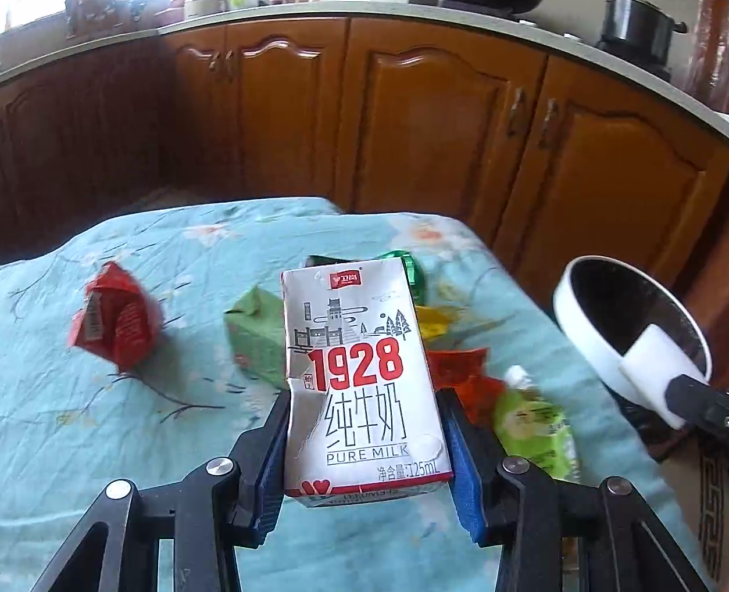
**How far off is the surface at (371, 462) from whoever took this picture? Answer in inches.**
The camera is 3.4in from the surface at (371, 462).

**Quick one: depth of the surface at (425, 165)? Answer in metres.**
Depth: 0.777m.

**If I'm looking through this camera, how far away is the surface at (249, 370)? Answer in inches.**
Looks like 8.5in.

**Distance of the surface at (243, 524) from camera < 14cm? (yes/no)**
Yes.

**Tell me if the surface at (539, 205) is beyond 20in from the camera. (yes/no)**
Yes.

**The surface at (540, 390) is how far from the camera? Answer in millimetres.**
Somewhere near 226mm.

